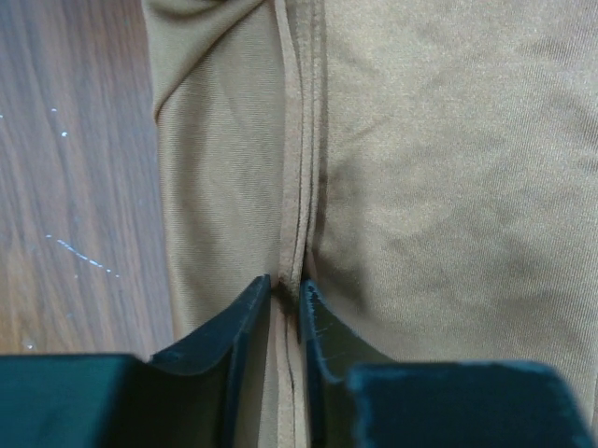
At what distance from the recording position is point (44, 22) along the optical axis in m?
0.16

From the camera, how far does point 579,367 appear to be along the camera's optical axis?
0.436ft

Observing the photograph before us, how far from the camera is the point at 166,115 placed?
0.15 meters

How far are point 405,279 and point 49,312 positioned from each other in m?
0.18

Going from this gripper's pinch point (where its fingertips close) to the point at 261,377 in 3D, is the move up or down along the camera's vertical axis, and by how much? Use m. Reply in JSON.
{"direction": "down", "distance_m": 0.021}

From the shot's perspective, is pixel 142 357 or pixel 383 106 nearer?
pixel 383 106

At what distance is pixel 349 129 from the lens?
13.7cm

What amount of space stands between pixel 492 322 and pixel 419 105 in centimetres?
8.6

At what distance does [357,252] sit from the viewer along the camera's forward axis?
5.66 inches

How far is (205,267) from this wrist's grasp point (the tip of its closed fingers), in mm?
37

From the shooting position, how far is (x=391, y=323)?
14.5 centimetres

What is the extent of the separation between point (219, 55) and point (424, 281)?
4.74 inches

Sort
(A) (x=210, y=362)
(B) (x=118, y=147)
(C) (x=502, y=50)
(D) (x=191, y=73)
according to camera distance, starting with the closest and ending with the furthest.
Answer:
(A) (x=210, y=362) < (C) (x=502, y=50) < (D) (x=191, y=73) < (B) (x=118, y=147)

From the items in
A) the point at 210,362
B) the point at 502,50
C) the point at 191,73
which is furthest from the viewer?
the point at 191,73

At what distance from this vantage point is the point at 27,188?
0.18 metres

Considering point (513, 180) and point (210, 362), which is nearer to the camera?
point (210, 362)

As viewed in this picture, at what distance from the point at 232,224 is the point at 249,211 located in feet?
0.03

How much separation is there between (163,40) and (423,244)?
0.431ft

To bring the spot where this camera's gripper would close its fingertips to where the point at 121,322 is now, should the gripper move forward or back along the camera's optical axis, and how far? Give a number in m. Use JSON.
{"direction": "forward", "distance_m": 0.033}

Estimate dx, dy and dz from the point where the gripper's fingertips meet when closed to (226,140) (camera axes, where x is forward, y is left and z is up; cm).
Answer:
(0.0, 2.4, 6.0)

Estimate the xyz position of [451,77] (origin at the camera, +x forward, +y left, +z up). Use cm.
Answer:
(12.6, -5.1, 5.2)

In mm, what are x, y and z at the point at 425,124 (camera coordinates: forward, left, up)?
(131, -44, 37)

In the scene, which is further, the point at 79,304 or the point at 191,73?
the point at 79,304

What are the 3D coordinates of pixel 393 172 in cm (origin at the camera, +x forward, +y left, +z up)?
(13.7, -3.3, 2.1)

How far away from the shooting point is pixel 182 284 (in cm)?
15.9

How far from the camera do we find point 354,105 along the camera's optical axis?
0.14m

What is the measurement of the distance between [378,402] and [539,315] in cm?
13.1
